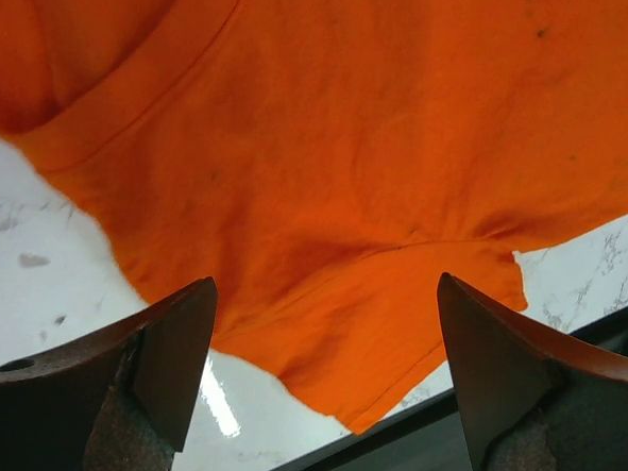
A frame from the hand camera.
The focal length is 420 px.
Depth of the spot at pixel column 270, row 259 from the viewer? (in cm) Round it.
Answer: approx. 21 centimetres
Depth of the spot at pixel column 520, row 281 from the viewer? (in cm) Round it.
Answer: approx. 28 centimetres
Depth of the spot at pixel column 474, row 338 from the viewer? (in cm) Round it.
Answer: approx. 11 centimetres
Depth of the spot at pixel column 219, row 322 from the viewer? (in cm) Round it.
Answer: approx. 22 centimetres
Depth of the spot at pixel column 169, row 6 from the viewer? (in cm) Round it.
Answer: approx. 15 centimetres
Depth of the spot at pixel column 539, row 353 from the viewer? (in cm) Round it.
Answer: approx. 8 centimetres
